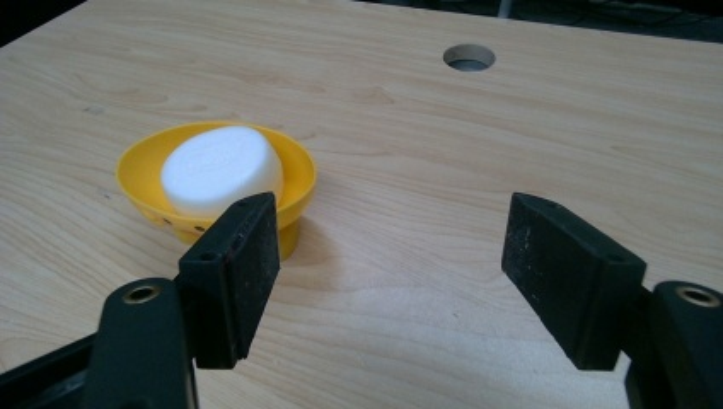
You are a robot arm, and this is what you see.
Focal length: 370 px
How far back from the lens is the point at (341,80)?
~355 mm
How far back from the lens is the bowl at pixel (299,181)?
~217 mm
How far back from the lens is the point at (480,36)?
~383 mm
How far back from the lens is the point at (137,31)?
~454 mm
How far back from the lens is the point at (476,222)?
~244 mm
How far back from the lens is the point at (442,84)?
~339 mm
